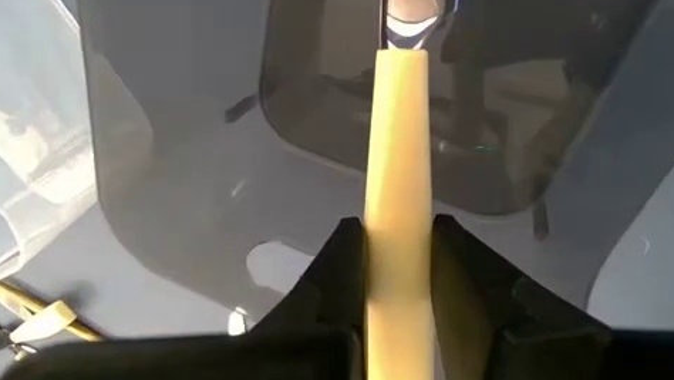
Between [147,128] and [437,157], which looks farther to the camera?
[147,128]

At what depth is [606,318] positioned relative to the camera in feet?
0.63

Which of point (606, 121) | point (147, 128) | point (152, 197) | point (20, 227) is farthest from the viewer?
point (20, 227)

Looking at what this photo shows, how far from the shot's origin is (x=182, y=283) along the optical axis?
0.29m

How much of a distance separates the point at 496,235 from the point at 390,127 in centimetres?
11.3

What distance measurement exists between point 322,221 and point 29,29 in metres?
0.17

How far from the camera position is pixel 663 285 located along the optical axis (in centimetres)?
17.4

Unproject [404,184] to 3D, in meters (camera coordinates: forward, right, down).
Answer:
(0.096, 0.014, -0.001)

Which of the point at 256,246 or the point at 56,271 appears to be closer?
the point at 256,246

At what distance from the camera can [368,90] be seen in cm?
17.6

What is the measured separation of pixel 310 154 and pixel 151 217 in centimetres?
11.7

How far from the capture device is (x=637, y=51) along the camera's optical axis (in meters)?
0.14

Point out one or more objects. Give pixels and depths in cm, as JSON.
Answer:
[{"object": "yellow-handled utensil", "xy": [398, 171], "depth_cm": 9.6}]

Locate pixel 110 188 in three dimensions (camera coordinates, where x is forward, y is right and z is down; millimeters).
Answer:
(263, -129, -1)

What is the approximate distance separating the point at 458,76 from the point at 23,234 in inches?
11.85

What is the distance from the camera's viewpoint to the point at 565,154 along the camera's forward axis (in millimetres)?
162

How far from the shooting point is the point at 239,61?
18.9 cm

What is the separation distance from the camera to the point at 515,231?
185 millimetres
